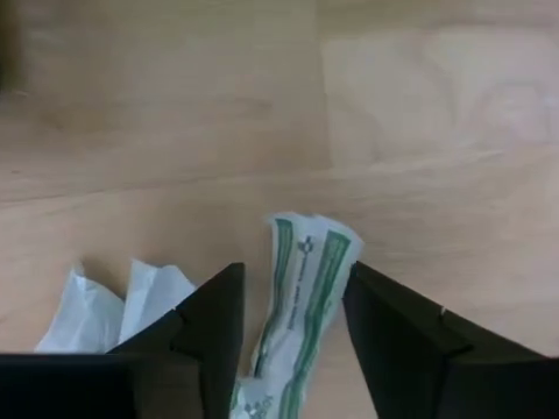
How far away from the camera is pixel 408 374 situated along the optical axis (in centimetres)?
7.0

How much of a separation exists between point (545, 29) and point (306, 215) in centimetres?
8.1

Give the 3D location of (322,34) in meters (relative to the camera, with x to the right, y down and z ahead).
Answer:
(0.011, -0.047, 0.101)

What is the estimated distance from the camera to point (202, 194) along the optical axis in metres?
0.106

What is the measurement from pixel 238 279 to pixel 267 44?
62mm

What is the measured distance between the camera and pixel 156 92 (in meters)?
0.101

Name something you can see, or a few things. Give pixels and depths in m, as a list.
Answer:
- green-striped packet (301,279): 0.109 m

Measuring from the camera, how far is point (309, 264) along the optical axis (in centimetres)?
10.8

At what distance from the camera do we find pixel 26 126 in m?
0.100

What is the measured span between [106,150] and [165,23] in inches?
1.49

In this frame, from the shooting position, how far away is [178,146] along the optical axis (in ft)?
0.339

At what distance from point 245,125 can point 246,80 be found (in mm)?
12

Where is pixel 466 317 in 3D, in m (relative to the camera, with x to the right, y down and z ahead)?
(0.056, 0.032, 0.115)

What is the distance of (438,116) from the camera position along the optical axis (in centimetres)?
10.6

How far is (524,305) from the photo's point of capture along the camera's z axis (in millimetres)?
116
